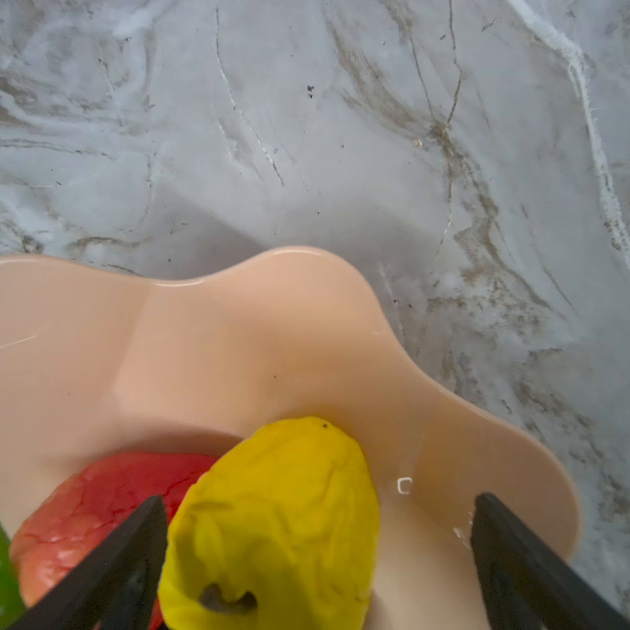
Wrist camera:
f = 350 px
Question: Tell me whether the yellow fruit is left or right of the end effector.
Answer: left

